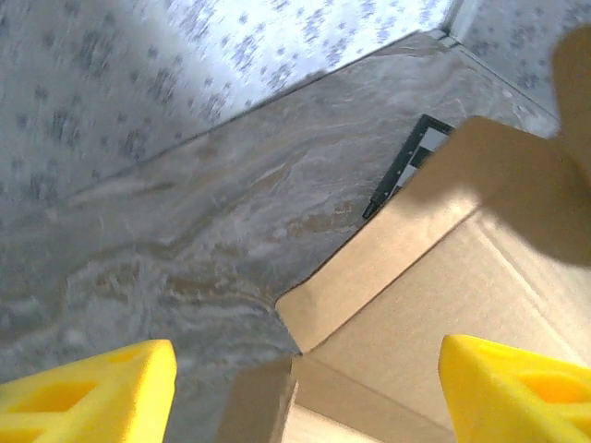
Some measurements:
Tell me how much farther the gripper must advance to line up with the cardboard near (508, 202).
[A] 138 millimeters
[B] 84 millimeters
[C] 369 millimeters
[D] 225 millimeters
[B] 84 millimeters
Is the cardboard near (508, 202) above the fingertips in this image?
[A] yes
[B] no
[A] yes
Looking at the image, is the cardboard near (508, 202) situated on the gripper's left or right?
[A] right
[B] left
[A] right
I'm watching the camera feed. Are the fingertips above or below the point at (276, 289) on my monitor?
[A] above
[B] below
[B] below
